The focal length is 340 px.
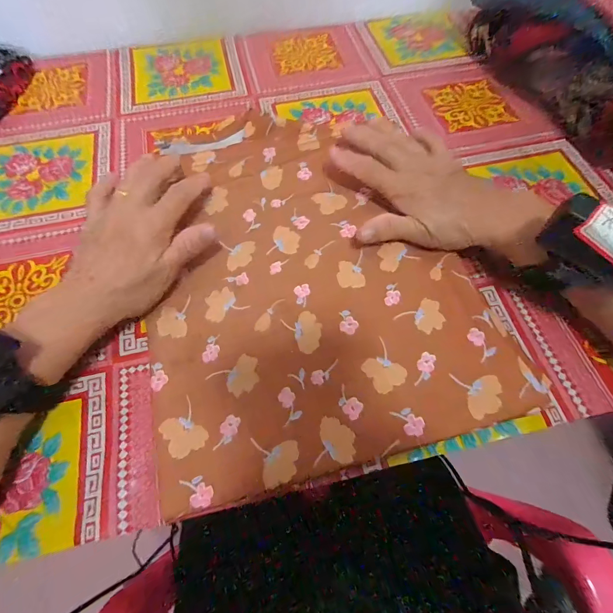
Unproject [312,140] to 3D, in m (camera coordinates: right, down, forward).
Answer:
(0.006, -0.172, 0.357)

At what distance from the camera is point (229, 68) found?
0.427m

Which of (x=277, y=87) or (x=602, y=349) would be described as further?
(x=277, y=87)

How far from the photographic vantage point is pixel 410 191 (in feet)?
0.953

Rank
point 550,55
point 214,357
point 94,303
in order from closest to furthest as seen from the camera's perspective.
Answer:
point 94,303, point 214,357, point 550,55

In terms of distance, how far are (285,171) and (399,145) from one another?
0.108 meters

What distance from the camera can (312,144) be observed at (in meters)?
0.354

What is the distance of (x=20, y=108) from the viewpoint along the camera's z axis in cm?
39.1

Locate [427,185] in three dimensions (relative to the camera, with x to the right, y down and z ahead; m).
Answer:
(0.100, -0.101, 0.290)

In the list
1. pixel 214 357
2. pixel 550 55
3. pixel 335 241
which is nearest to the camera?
pixel 214 357

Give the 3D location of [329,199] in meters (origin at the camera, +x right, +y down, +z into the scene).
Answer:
(0.022, -0.101, 0.328)

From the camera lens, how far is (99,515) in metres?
0.221

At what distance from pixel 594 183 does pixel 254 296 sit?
34.7cm

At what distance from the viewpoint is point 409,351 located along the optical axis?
0.258 meters

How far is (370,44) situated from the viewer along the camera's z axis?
17.82 inches

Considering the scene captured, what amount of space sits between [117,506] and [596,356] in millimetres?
356

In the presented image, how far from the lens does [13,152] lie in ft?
1.171

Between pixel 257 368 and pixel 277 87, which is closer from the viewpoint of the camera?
pixel 257 368

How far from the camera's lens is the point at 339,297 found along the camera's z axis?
28.2 centimetres

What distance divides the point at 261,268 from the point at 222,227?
2.23 inches

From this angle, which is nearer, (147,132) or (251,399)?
(251,399)

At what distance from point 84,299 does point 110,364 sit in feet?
0.209

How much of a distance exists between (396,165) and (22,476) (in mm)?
370
